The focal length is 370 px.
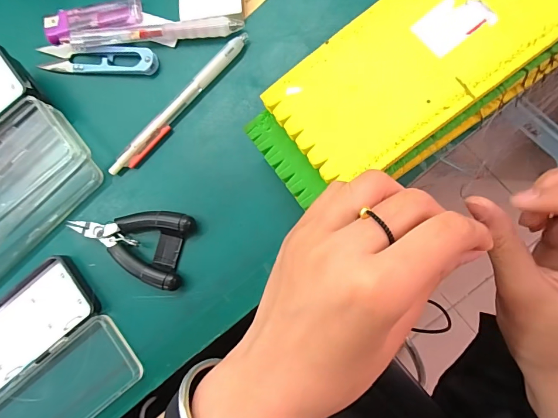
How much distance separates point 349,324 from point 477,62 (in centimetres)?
15.8

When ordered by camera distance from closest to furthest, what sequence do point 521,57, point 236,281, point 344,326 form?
1. point 344,326
2. point 521,57
3. point 236,281

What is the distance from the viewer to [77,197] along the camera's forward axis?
0.914 feet

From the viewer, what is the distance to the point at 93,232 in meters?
0.270

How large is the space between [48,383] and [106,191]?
0.481 ft

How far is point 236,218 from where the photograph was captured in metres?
0.266

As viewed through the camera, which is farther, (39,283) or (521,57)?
(39,283)

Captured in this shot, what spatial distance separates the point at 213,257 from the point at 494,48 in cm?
21.6

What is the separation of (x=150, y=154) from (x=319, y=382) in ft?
0.658

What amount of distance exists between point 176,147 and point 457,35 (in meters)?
0.199

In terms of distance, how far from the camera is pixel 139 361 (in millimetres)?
261

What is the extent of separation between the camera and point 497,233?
0.683ft

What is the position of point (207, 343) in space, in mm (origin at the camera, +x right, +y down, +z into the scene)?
(-50, 95, 256)

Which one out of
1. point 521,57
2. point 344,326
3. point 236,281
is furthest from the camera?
point 236,281

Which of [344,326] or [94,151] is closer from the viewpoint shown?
[344,326]

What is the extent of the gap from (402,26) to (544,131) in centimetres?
80.6

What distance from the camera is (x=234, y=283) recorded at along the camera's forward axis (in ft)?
0.853

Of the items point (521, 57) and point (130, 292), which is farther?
point (130, 292)

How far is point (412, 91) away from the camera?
202mm

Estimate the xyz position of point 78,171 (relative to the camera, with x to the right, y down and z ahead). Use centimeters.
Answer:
(-14.8, -2.8, 26.9)

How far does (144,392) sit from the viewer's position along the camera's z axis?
262mm

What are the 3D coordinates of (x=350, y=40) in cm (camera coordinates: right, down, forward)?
(4.2, -9.8, 21.2)

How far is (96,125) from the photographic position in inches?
11.80
